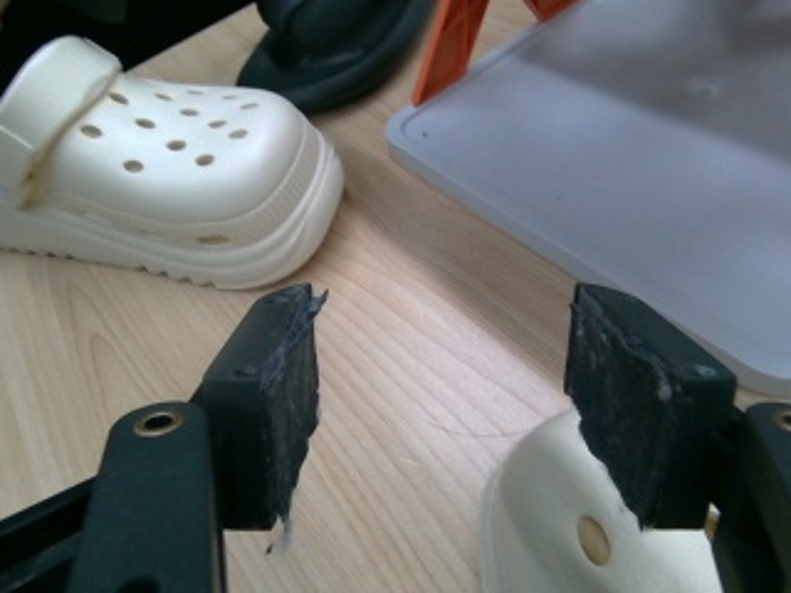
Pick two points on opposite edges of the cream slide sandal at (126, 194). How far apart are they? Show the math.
Actual size ≈ 10.0 cm
Edge pixels: (107, 264), (158, 83)
Size in pixels = sqrt((158 - 107)^2 + (264 - 83)^2) = 188 px
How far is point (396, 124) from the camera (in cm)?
30.8
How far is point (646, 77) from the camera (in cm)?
29.0
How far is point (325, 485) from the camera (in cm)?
20.1
